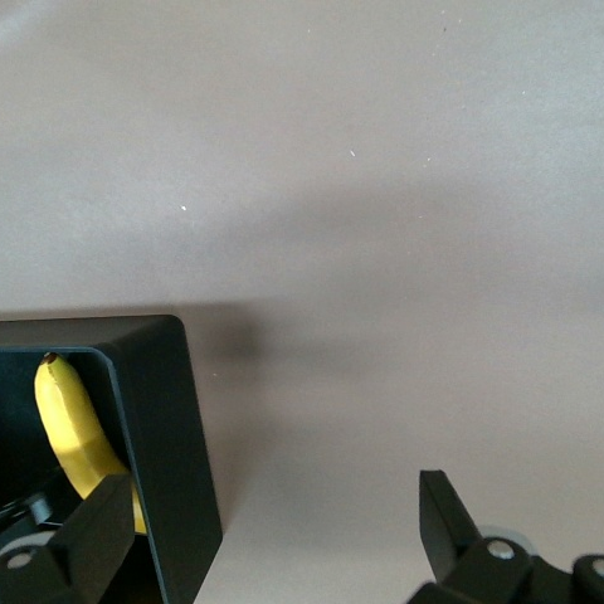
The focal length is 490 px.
Input: How far does the arm still need to advance before the fingertips are even with the banana? Report lengths in inches.
Output: 9.5
Input: For alignment with the banana, what lateral step should the arm take? Report lengths in inches.
Output: 7.0 left
